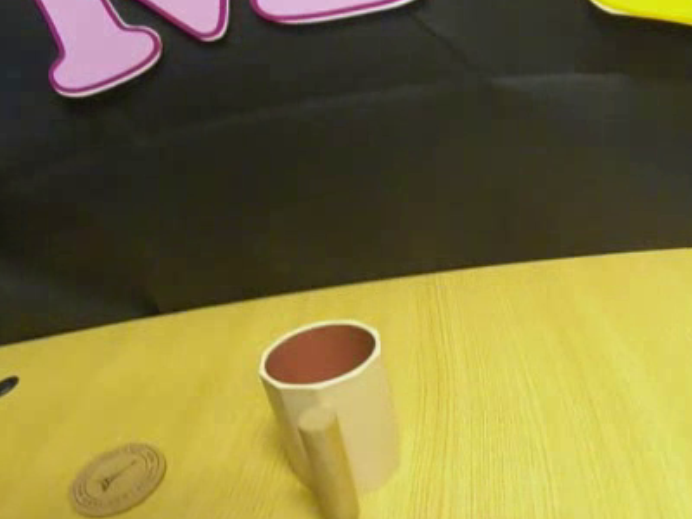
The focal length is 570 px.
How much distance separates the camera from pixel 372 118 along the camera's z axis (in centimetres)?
50.5

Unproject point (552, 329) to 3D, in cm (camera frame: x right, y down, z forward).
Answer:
(18.4, 5.7, 46.5)

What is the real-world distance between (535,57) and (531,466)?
15.32 inches

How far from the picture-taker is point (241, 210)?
563 millimetres

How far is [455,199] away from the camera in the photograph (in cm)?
55.5

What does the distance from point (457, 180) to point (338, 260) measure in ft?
0.536

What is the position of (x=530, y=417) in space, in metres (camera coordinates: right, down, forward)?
(0.135, 0.115, 0.367)

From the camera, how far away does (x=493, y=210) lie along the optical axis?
0.559 m

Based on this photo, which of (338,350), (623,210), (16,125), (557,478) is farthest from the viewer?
(623,210)

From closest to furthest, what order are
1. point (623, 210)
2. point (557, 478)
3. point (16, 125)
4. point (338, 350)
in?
point (557, 478) < point (338, 350) < point (16, 125) < point (623, 210)

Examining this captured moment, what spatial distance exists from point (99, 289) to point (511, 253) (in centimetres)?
47.4

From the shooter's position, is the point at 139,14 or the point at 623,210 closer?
the point at 139,14

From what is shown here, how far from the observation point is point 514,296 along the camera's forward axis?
0.532m

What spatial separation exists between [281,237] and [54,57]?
309mm

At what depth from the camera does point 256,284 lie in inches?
24.77

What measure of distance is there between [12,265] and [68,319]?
0.384ft

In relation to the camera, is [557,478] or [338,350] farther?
[338,350]

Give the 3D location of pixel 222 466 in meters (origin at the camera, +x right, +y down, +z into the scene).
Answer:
(-0.089, 0.175, 0.382)

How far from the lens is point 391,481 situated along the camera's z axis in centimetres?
33.5

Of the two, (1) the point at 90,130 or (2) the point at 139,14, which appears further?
(1) the point at 90,130

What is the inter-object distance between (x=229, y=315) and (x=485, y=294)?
0.290 m

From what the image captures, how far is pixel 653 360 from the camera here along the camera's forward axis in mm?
393

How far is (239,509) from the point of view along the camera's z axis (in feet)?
1.094
